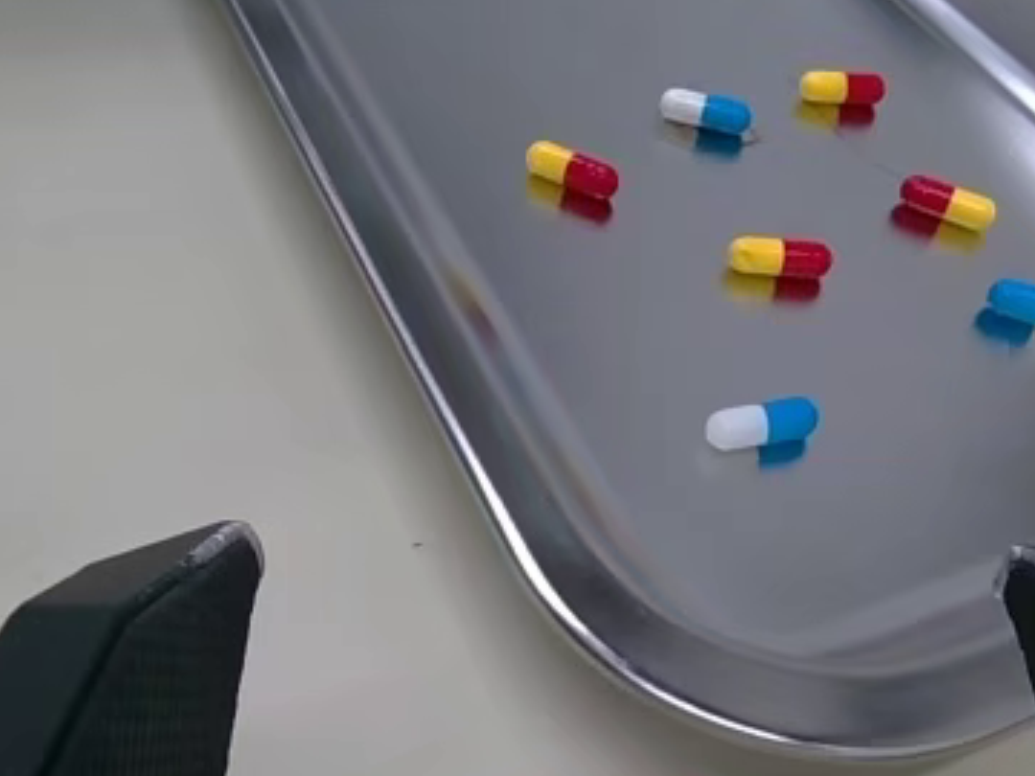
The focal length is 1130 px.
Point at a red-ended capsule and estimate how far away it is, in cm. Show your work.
Location: (794, 257)
Opposite edges: (731, 253), (831, 260)
Size in pixels = √((831 − 731)² + (260 − 253)²) = 100 px
Actual size ≈ 2.0 cm
Distance from the camera = focal length × actual size ÷ size in pixels = 1130 × 2.0 ÷ 100 = 22.6 cm
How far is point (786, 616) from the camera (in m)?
0.173
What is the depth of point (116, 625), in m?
0.074
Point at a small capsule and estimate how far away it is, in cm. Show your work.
Location: (553, 162)
Opposite edges: (527, 153), (616, 186)
Size in pixels = √((616 − 527)² + (186 − 153)²) = 95 px
Actual size ≈ 2.0 cm
Distance from the camera = focal length × actual size ÷ size in pixels = 1130 × 2.0 ÷ 95 = 23.8 cm
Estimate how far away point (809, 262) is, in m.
0.221
